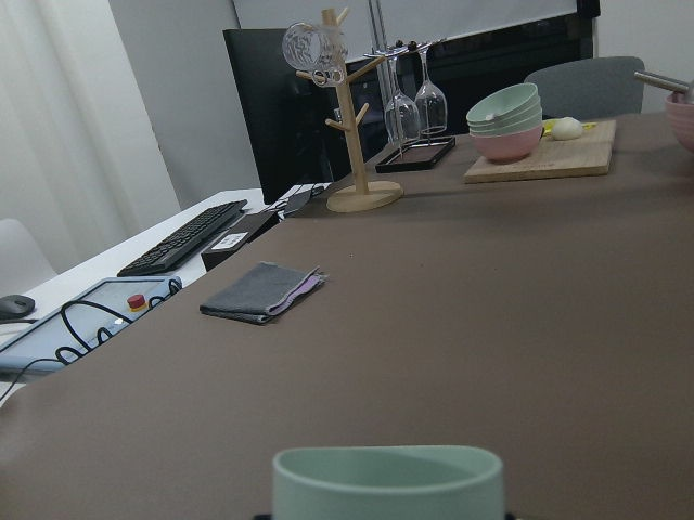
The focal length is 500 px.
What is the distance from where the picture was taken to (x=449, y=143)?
1.20 meters

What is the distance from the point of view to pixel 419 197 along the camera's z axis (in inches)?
35.90

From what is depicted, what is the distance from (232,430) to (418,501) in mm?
317

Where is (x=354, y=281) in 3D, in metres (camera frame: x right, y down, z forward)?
(0.008, 0.023, 0.647)

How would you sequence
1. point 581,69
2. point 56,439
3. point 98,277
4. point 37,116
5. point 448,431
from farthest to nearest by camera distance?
point 37,116 > point 581,69 > point 98,277 > point 56,439 > point 448,431

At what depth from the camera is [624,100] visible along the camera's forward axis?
1821mm

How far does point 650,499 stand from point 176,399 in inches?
15.48

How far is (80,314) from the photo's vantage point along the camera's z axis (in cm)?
91.0

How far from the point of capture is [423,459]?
0.21m

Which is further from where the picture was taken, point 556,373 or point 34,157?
point 34,157

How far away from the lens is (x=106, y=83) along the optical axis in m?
2.12

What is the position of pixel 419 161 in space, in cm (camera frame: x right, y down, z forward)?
(15.4, -21.7, 108.3)

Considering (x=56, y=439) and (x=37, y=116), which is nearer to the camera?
(x=56, y=439)

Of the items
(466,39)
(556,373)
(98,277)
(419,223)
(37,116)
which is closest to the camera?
(556,373)

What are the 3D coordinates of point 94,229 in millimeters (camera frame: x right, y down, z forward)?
(-1170, -157, 2334)

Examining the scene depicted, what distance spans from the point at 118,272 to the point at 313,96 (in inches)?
23.63

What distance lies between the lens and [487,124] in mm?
906

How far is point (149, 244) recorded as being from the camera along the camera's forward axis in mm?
1366

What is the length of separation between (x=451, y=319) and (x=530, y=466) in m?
0.20

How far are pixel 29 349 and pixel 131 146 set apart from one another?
5.205 ft

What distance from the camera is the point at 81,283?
3.856 feet

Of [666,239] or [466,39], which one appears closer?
[666,239]

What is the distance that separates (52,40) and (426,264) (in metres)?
2.12
